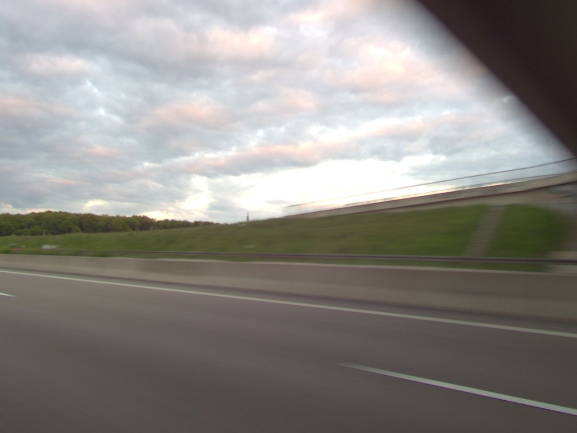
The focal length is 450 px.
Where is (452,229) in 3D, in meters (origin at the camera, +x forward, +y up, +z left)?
(34.39, -0.99, -12.35)

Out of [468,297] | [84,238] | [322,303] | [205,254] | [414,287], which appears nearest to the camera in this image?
[468,297]

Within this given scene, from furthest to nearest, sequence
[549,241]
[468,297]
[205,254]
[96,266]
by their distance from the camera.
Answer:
[205,254] → [549,241] → [96,266] → [468,297]

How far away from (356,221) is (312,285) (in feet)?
100

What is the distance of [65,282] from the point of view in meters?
17.5

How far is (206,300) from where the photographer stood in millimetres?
11577

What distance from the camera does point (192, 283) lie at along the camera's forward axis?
14951 mm

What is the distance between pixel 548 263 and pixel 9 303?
24.5 m

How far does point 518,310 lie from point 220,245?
4269cm

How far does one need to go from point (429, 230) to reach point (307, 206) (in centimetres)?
1530

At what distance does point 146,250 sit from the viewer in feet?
186

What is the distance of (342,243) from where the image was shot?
3934 centimetres

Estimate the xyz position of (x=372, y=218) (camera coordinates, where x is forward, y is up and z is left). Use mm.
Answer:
(41354, -175, -7552)

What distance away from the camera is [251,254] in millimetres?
43949

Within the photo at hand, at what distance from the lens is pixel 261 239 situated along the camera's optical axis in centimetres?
4668

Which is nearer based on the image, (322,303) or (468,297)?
(468,297)

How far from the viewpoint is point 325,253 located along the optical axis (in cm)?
3876

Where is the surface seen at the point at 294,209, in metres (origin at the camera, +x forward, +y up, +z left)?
(49.04, 0.69, -0.64)

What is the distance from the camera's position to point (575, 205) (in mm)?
31682

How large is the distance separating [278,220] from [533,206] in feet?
80.7

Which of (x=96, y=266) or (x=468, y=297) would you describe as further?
(x=96, y=266)

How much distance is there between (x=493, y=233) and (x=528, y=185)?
592cm

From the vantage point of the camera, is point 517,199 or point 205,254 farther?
point 205,254
